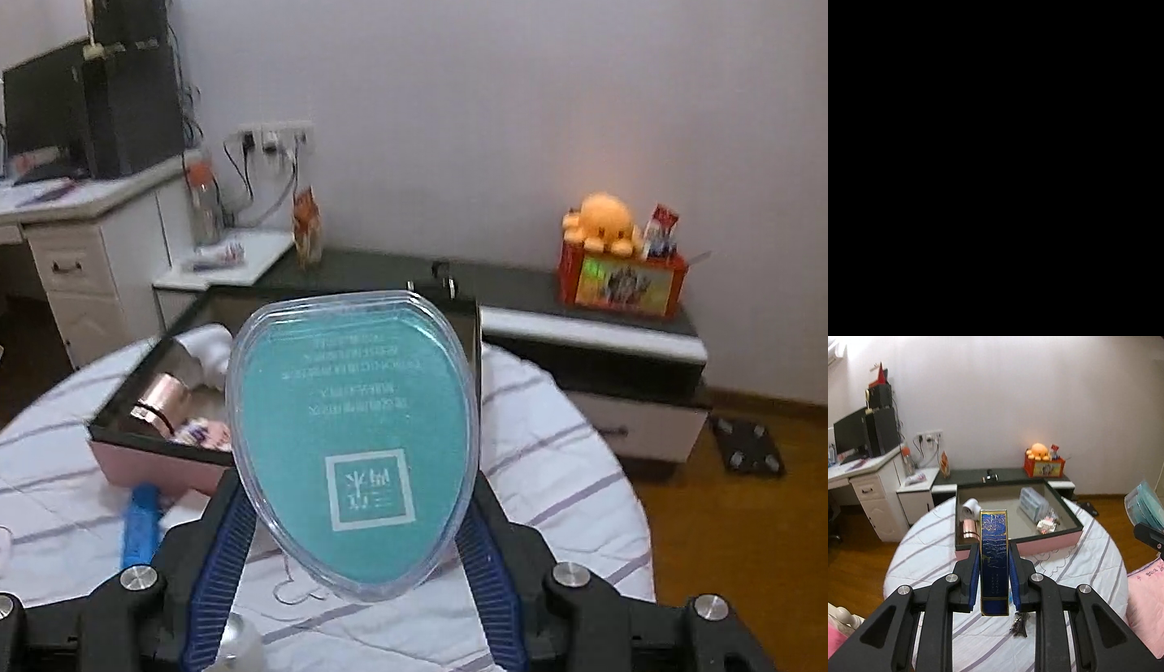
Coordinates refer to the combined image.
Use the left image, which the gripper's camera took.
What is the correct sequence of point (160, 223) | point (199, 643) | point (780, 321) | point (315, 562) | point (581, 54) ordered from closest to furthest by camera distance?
point (199, 643) → point (315, 562) → point (581, 54) → point (160, 223) → point (780, 321)

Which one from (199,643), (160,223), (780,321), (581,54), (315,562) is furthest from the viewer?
(780,321)

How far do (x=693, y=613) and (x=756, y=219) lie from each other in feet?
5.20

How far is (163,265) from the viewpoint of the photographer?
1.29 metres

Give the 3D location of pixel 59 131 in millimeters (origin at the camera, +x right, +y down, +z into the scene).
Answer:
(-1153, -713, 1264)

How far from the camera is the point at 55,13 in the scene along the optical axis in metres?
1.20

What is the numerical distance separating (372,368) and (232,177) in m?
1.55

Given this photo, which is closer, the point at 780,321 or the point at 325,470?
the point at 325,470

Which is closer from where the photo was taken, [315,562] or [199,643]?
[199,643]

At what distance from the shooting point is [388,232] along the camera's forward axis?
4.848 feet

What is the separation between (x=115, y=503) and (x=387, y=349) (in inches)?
12.75

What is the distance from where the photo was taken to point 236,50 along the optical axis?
49.01 inches

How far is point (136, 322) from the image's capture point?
1.21m

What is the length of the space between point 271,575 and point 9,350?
2.18 m

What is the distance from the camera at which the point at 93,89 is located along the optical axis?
3.327ft

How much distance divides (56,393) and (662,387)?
1.25m

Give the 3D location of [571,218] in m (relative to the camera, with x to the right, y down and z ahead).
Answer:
(0.418, -0.307, 1.241)

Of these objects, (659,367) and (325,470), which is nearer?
(325,470)

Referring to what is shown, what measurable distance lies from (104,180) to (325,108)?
26.09 inches

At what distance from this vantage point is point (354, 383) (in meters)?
0.10

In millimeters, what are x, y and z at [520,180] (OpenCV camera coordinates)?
(306, -432, 1334)

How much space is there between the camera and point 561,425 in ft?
1.34

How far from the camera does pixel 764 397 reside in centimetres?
149.5
